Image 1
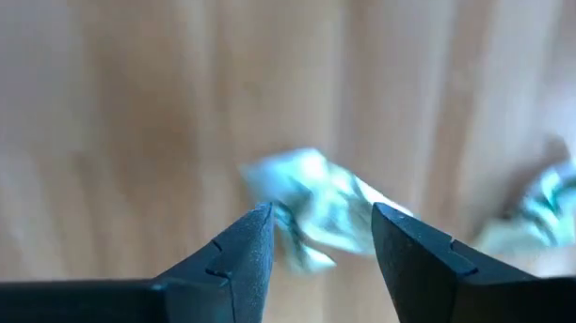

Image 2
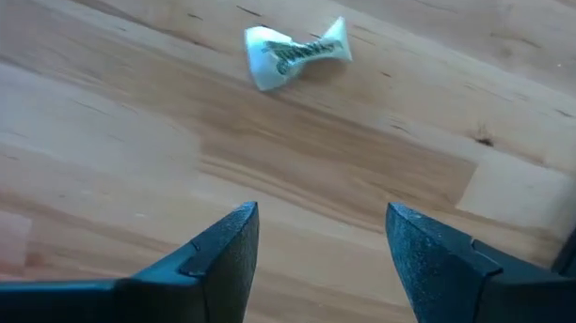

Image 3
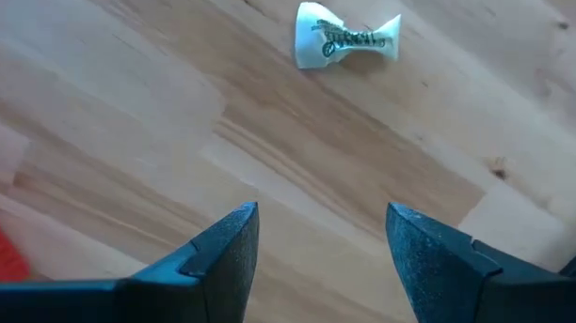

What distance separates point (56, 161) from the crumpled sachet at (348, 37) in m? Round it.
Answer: About 0.19m, straight-line.
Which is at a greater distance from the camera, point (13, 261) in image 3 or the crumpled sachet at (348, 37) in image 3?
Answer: Point (13, 261) in image 3, it's more distant.
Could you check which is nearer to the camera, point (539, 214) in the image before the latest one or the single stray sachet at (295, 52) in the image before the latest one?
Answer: Going with the single stray sachet at (295, 52) in the image before the latest one.
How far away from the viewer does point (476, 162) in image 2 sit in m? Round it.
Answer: About 0.20m from the camera.
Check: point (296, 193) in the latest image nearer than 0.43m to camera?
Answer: Yes.
